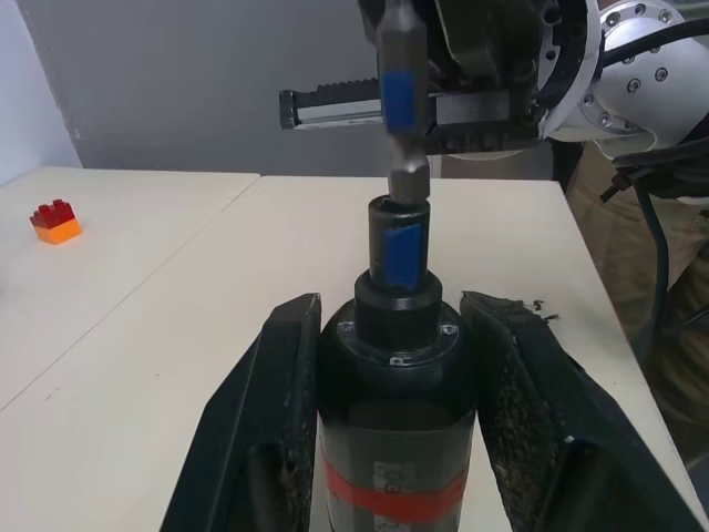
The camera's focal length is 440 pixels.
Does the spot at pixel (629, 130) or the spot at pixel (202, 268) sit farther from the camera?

the spot at pixel (202, 268)

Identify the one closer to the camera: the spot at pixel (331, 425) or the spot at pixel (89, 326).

the spot at pixel (331, 425)

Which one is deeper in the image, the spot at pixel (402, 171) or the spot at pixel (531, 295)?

the spot at pixel (531, 295)

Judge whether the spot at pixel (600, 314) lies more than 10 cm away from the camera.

yes

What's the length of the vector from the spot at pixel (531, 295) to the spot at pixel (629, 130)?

16.2 cm

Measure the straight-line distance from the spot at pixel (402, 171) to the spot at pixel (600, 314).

30.7 cm

